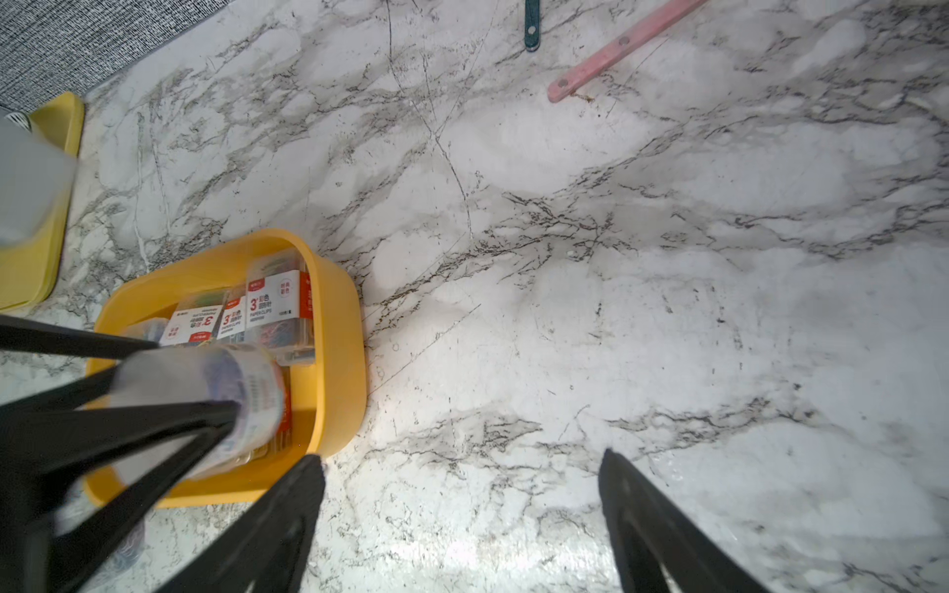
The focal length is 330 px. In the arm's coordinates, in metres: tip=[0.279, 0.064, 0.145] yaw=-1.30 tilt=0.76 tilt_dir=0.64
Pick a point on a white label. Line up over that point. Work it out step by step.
White label: at (275, 291)
Spot straight below the gripper: (530, 417)
Gap right in the image ≈ -0.172 m
Gap up in the image ≈ 0.080 m
Image right, in the arm's axes = (cos(yaw), sin(yaw)) = (cos(-1.30), sin(-1.30)) = (0.267, -0.964)
Image up, in the arm's axes = (-sin(yaw), cos(yaw)) = (0.964, 0.267)
Move = gap right × image right + gap up × image up = -0.172 × (0.267, -0.964) + 0.080 × (0.964, 0.267) = (0.031, 0.187) m
Goal = tip + move = (0.279, 0.064) + (0.031, 0.187) = (0.310, 0.251) m
Length of the move = √(0.031² + 0.187²) = 0.190 m
Lined up to begin with (within 0.02 m)? 0.190 ≥ 0.02, so no
